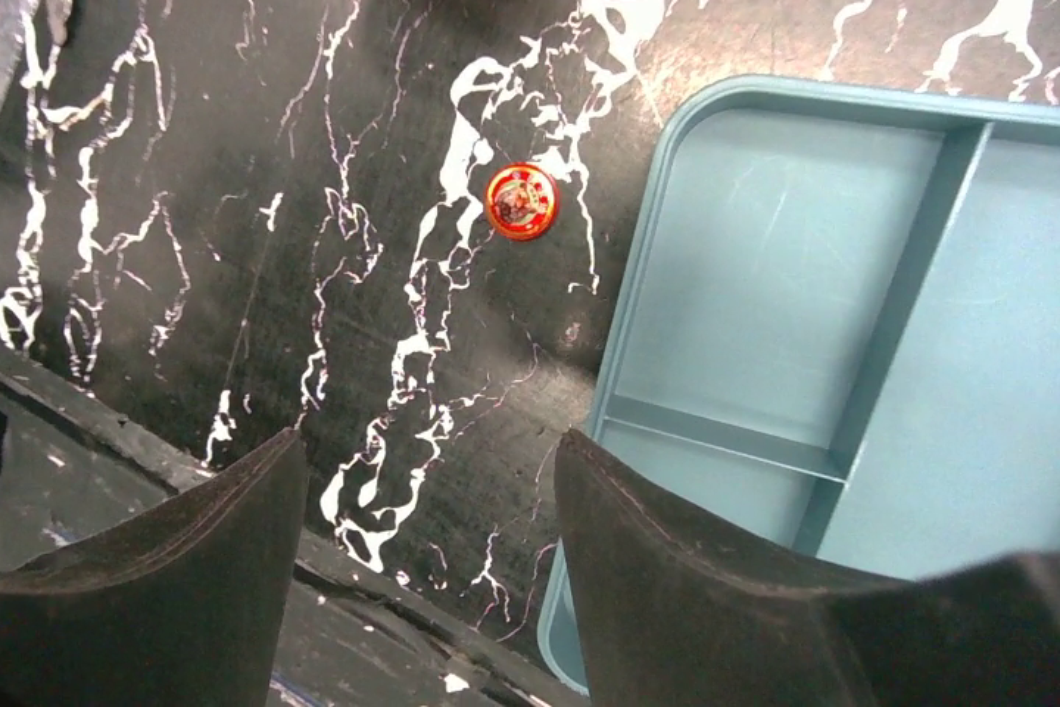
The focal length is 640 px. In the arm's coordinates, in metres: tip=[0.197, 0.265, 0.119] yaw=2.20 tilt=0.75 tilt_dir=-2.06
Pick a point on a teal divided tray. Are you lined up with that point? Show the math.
Teal divided tray: at (828, 389)
Where the gripper would land if lowered straight down: (529, 356)
Gap right in the picture: about 0.100 m
Gap up in the picture: about -0.004 m
Picture right, in the arm's axes = (cos(yaw), sin(yaw)) = (cos(2.20), sin(2.20)) = (-0.589, 0.808)
Picture up, in the arm's axes = (-sin(yaw), cos(yaw)) = (-0.808, -0.589)
Move = gap right * picture right + gap up * picture up = 0.100 * (-0.589, 0.808) + (-0.004) * (-0.808, -0.589) = (-0.056, 0.083) m
New position = tip + move = (0.197, 0.265) + (-0.056, 0.083) = (0.141, 0.348) m
Length of the move = sqrt((-0.056)^2 + 0.083^2) = 0.100 m
Lined up (within 0.02 m)? 0.100 >= 0.02, so no
